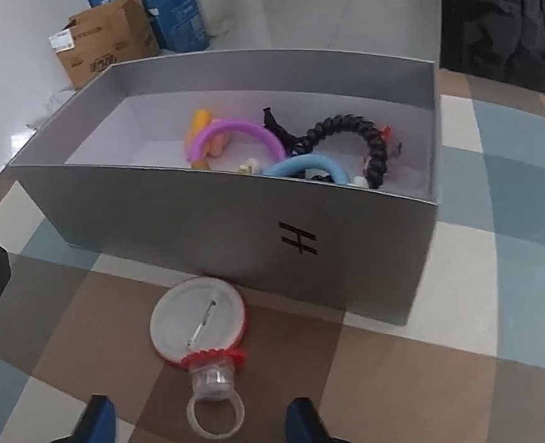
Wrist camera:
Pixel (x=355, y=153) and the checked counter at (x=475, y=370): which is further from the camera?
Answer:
pixel (x=355, y=153)
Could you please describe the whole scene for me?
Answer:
A grey open box containing colourful rings and a black coiled band sits on a surface with a checked pattern. In front of it lie a round white object with a red edge and a clear piece with a ring-shaped end. A brown cardboard box and something blue can be seen in the background.
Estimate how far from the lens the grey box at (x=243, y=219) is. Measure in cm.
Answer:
12.8 cm
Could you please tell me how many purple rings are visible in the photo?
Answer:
There is one purple ring.
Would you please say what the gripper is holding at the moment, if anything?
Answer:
Nothing; it appears empty.
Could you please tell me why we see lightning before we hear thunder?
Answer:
Light travels much faster than sound, so the flash reaches us first.
